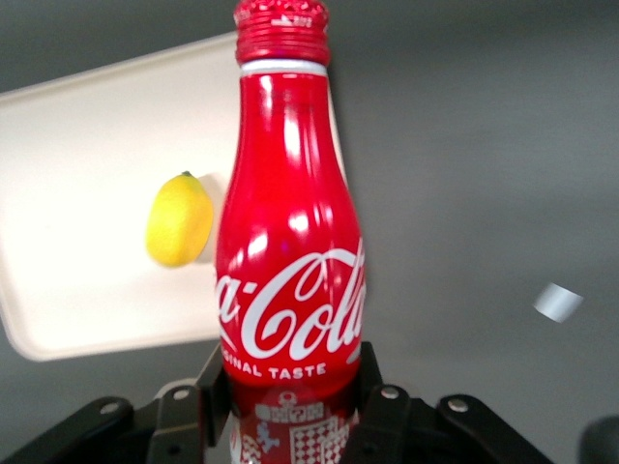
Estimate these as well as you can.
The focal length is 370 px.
The lemon at (181, 218) or the point at (44, 230): which one is farther away from the camera? Answer: The point at (44, 230)
The point at (392, 183) or the point at (255, 387): which one is farther away from the camera? Answer: The point at (392, 183)
If I'm looking through this camera, how far away is the point at (529, 379)? A rough figure will do. Answer: ~33 cm
Compute the depth of the point at (566, 26) in camera coordinates. A rough figure will do. Answer: ~30 cm
What distance is the point at (125, 70) from the camera at? A rough figure will do. Answer: ~34 cm
the point at (559, 401) further than 50 cm from cam Answer: No
I'm wondering how far the lemon at (181, 218) is from the point at (566, 26). A rough figure will do. Answer: ~34 cm
